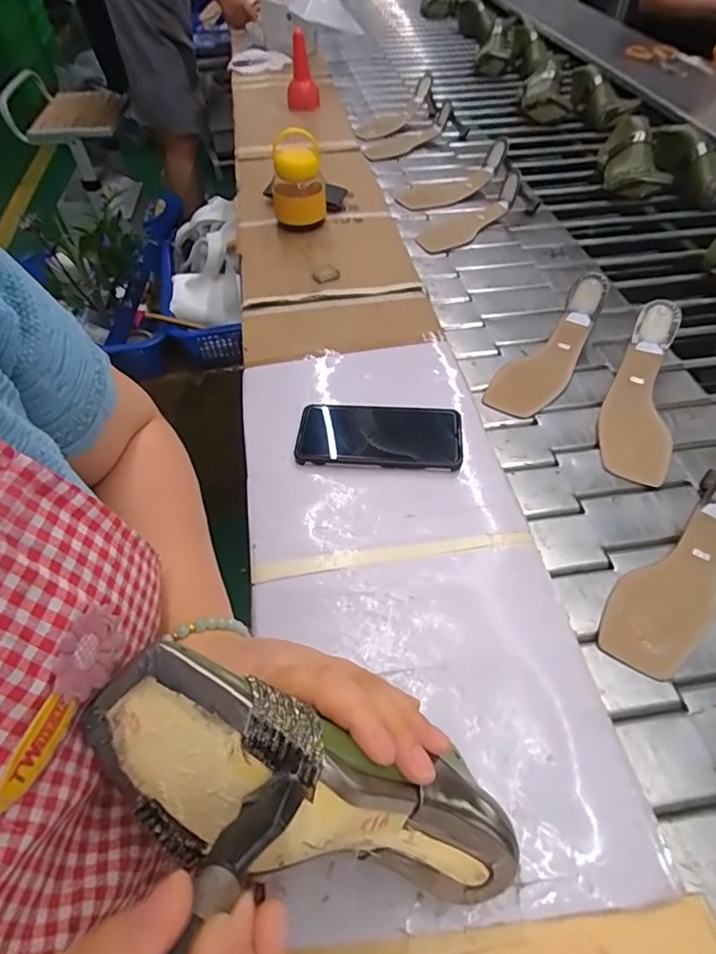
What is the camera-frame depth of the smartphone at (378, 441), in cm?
52.1
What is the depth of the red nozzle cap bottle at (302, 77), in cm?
109.5
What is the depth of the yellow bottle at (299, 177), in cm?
76.6
